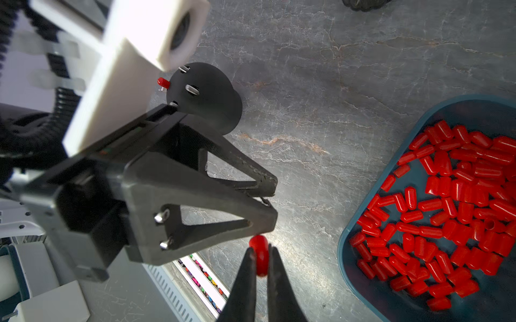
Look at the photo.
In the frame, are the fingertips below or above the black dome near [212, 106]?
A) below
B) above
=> A)
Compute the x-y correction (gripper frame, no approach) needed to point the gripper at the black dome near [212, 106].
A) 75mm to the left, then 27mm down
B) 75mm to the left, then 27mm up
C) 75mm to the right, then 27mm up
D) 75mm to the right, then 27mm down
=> B)
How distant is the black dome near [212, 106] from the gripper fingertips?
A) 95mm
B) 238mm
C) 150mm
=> B)
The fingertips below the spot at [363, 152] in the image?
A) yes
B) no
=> A)
